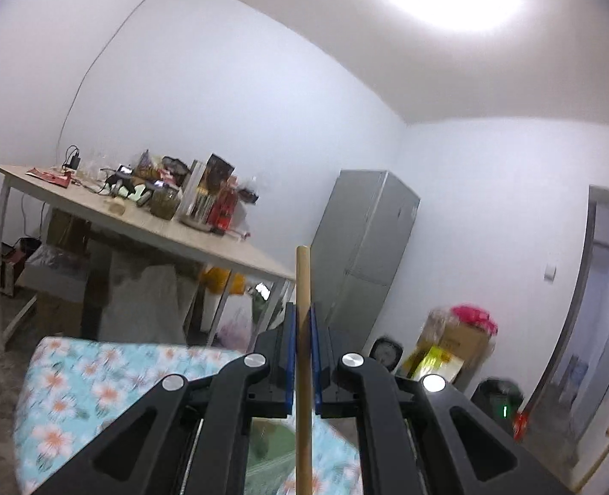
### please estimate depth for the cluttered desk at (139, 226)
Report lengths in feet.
2.2 feet

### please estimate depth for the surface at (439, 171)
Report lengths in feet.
7.7 feet

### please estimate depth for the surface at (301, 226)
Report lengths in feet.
8.2 feet

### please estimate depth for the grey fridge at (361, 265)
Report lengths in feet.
6.9 feet

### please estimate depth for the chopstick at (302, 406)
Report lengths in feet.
0.3 feet

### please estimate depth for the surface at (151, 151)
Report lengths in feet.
5.5 feet

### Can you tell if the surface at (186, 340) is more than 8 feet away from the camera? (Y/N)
N

